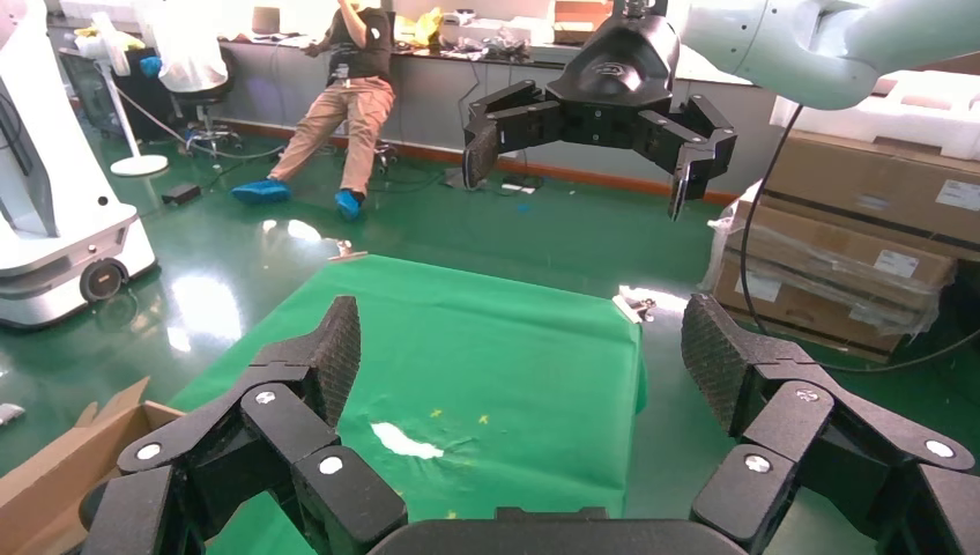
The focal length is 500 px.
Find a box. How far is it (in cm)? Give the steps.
Pixel: (892, 191)
Edges: (870, 234), (891, 145)
Size in the image = √((891 − 870)² + (234 − 145)²) = 91 px
Physical size ≈ 28.2 cm
Depth = focal length × physical size / size in the image = 500 × 28.2 / 91 = 154.9 cm
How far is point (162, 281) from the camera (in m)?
2.236
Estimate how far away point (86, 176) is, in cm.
196.0
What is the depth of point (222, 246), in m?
2.492
